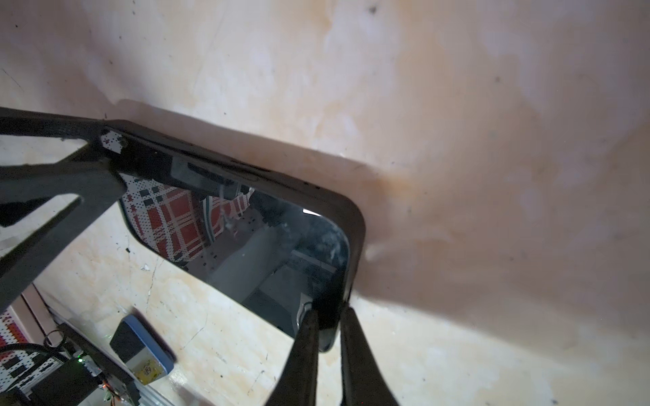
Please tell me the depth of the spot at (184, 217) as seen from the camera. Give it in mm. 116
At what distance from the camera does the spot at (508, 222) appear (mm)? 69
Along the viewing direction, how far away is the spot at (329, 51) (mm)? 71
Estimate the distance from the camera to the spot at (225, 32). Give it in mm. 82
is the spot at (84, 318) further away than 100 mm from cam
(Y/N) Y
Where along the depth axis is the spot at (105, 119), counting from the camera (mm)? 132
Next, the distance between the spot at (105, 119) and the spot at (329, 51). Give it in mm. 144
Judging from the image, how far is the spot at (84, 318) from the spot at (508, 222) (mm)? 519
